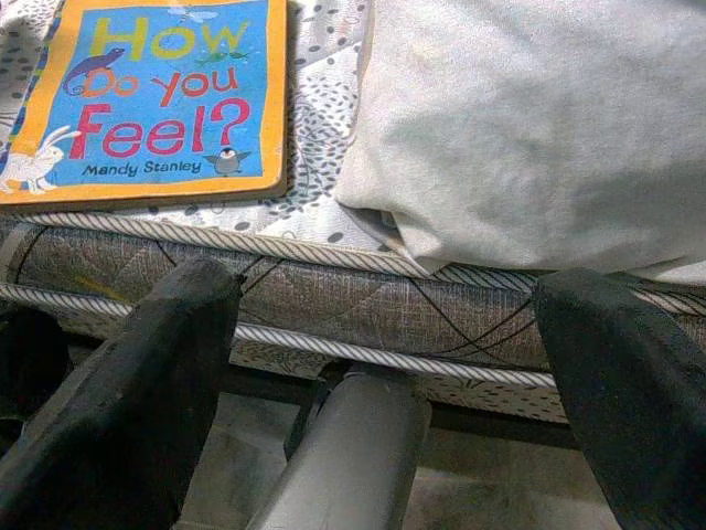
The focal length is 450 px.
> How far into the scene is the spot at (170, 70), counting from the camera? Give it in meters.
About 0.302 m.
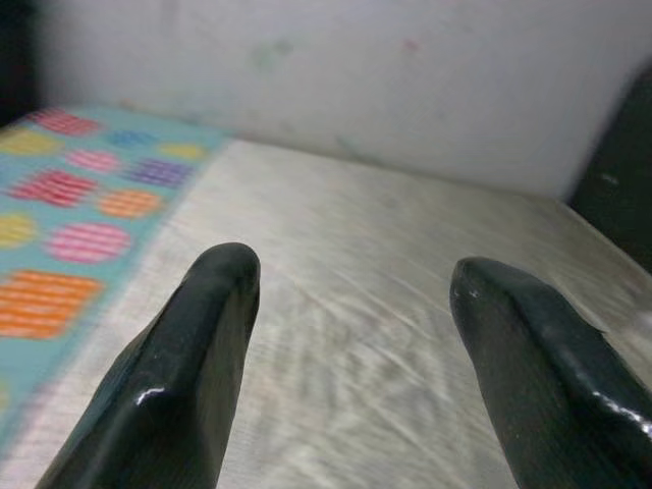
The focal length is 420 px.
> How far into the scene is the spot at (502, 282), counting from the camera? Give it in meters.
About 0.082 m.
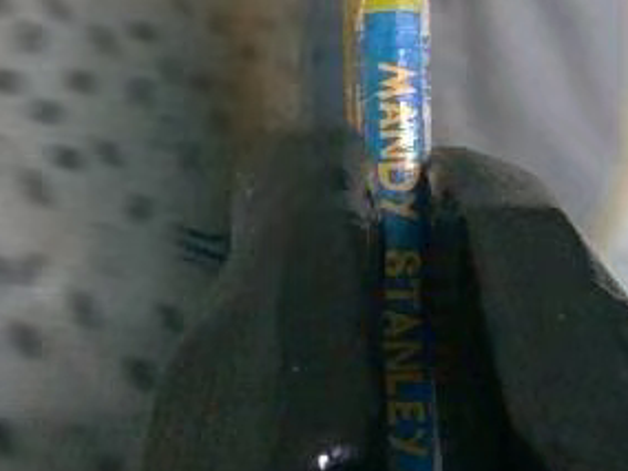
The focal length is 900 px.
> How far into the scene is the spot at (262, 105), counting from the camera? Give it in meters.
About 0.236 m.
